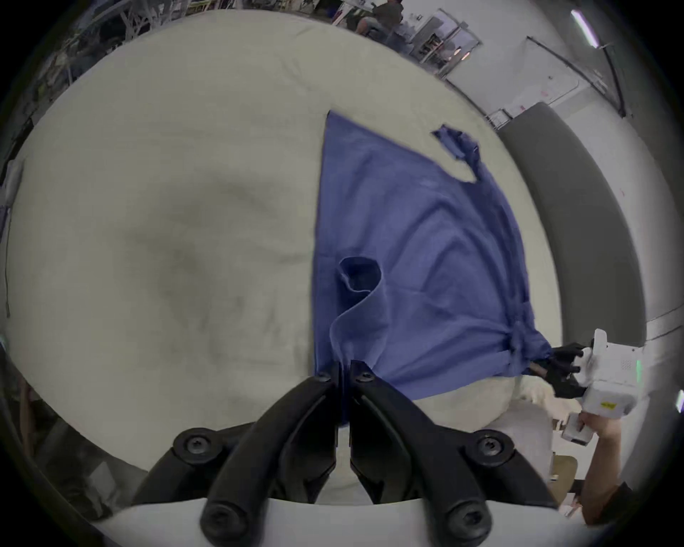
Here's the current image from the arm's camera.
The range from the camera to the spot at [465, 114] is 62.9 centimetres.
